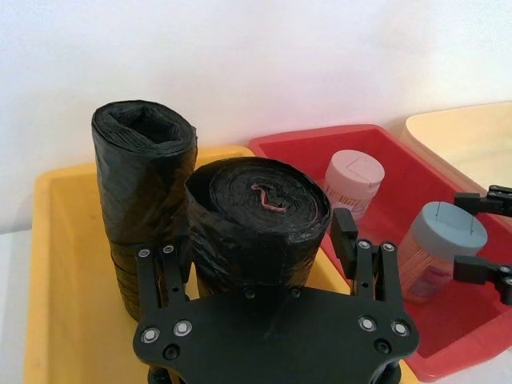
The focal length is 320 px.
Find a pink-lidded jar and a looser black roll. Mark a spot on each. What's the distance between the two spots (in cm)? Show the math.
Pink-lidded jar: pixel (354, 175), depth ≈ 30.0 cm
Looser black roll: pixel (157, 164), depth ≈ 13.4 cm
Gap in the image plane ≈ 13.7 cm
Depth gap = 30.0 - 13.4 = 16.6 cm
Straight-line distance = sqrt(gap in the image plane^2 + depth gap^2) = sqrt(13.7^2 + 16.6^2) = 21.5 cm
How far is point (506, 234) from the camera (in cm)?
29.1
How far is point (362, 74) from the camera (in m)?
0.350
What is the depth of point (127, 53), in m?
0.224
